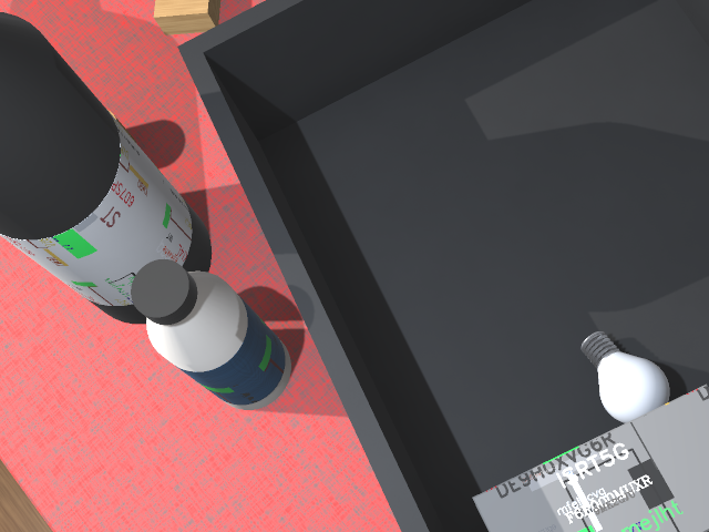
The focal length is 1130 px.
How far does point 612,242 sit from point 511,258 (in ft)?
0.196

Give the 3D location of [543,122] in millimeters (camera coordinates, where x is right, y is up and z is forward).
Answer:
(118, 90, 708)

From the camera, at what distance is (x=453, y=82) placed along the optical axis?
2.393ft

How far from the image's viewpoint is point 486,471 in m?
0.643

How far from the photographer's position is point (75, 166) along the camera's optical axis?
21.30 inches

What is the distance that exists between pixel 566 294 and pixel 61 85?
1.044ft

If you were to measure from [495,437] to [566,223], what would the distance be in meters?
0.137

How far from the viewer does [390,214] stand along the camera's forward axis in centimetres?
70.7

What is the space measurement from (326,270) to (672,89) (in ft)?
0.789

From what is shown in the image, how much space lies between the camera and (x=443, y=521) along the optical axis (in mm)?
639

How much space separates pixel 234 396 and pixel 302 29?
0.713 feet

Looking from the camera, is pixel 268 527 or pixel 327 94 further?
pixel 327 94

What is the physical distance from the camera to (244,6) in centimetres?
78.4

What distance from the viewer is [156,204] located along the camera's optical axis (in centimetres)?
63.1

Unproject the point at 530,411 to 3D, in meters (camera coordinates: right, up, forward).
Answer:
(0.101, -0.084, 0.650)

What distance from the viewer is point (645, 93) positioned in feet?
2.301

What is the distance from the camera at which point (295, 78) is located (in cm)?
69.7

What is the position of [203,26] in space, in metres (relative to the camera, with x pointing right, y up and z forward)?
(-0.105, 0.166, 0.776)

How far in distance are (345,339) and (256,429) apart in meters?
0.107
